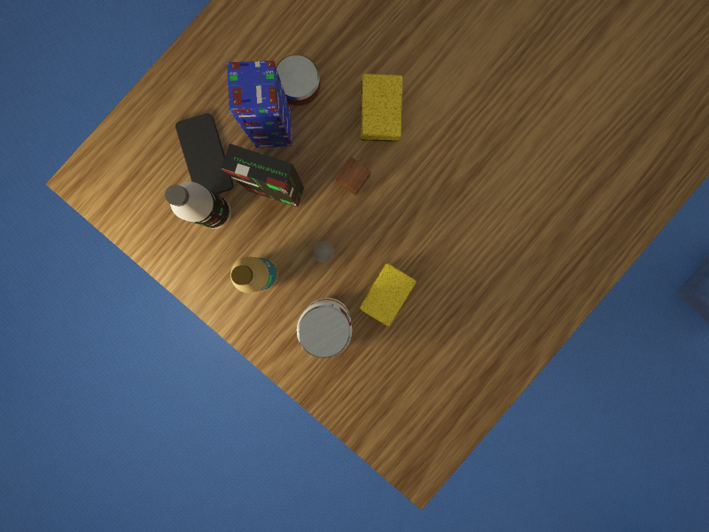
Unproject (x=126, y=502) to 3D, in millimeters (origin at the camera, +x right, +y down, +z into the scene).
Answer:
(-789, 816, 1474)

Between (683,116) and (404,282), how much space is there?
25.21 inches

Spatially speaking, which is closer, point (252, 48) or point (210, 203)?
point (210, 203)

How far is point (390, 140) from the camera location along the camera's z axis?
2.665ft

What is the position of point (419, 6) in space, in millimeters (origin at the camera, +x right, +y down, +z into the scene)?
(125, -499, 821)

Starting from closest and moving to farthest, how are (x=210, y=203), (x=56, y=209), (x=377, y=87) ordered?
(x=210, y=203) → (x=377, y=87) → (x=56, y=209)

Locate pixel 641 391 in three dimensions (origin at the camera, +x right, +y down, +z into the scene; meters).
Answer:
(1.025, 0.449, 1.525)

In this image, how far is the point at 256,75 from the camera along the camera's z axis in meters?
0.618

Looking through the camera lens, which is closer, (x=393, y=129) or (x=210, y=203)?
(x=210, y=203)

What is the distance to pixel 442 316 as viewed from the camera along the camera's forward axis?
32.22 inches

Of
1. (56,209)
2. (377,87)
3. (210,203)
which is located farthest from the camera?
(56,209)

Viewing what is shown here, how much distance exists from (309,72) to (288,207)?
0.813 ft

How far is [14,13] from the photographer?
58.05 inches

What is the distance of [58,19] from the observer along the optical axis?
1.478 meters

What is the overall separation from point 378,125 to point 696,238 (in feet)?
4.632

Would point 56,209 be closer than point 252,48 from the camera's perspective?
No

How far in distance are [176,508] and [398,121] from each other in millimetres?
1481

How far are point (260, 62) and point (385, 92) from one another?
256 millimetres

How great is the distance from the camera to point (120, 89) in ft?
4.864

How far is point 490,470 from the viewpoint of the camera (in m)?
1.509

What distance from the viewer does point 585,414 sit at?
151.9cm

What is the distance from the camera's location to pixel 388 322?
2.570 ft

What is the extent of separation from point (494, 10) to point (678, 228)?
1.194m
